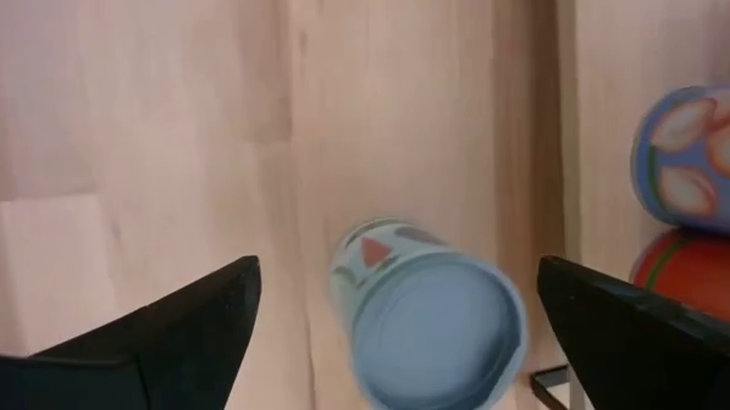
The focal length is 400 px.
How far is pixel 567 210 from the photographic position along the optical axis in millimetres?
193

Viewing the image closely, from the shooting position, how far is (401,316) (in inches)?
5.20

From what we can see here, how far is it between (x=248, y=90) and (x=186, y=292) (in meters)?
0.133

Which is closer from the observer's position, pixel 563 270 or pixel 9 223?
pixel 563 270

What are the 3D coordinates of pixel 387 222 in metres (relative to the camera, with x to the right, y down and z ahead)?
(0.012, 0.009, 0.203)

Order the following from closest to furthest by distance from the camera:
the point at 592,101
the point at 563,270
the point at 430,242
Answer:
the point at 563,270, the point at 430,242, the point at 592,101

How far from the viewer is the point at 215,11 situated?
0.602 ft

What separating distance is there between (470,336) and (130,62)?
18.6 cm

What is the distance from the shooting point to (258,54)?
0.189 m

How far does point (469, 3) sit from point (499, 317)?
16.0cm

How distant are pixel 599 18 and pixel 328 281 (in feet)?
0.580

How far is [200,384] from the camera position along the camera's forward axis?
7.6cm

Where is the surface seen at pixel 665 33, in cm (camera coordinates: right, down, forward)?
(13.8, -7.9, 17.8)

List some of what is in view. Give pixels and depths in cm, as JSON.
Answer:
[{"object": "vegetable can", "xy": [431, 312], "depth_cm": 13.5}]

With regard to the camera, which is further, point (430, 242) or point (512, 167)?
point (512, 167)

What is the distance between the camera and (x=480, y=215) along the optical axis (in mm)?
222

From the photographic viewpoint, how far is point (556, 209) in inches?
9.06

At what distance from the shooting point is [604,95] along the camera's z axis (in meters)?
0.177
